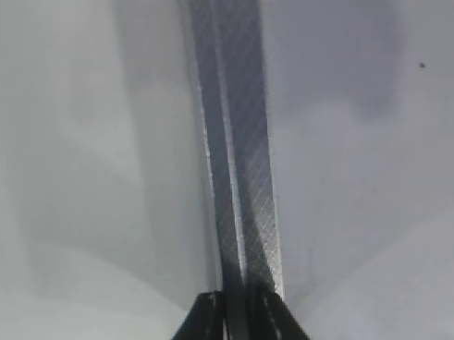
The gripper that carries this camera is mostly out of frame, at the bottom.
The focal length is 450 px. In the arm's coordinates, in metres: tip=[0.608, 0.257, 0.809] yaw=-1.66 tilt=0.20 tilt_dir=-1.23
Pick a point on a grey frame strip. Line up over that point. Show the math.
Grey frame strip: at (244, 139)
Spot straight below the gripper: (237, 322)
Gap right in the picture ≈ 0.002 m
Gap up in the picture ≈ 0.049 m
Picture right, in the arm's axes = (cos(yaw), sin(yaw)) = (cos(-1.66), sin(-1.66)) = (-0.089, -0.996)
Picture up, in the arm's axes = (-sin(yaw), cos(yaw)) = (0.996, -0.089)
Move = gap right * picture right + gap up * picture up = 0.002 * (-0.089, -0.996) + 0.049 * (0.996, -0.089) = (0.049, -0.006) m
New position = tip + move = (0.608, 0.257) + (0.049, -0.006) = (0.657, 0.251) m
Length of the move = sqrt(0.049^2 + (-0.006)^2) = 0.049 m
Lined up before moving (within 0.02 m)? 0.049 >= 0.02, so no
